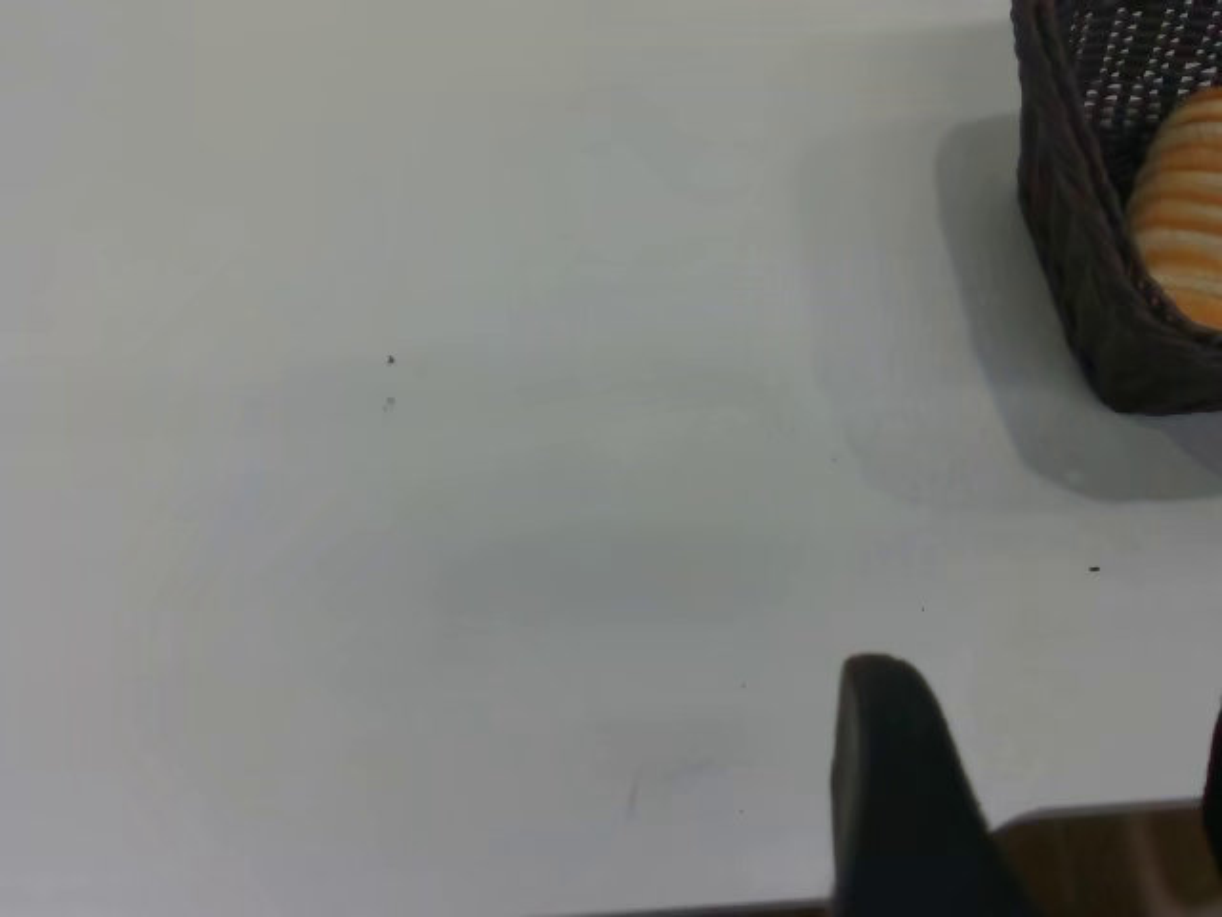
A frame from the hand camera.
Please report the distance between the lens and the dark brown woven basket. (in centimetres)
around 51 cm
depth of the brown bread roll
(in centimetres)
around 46 cm
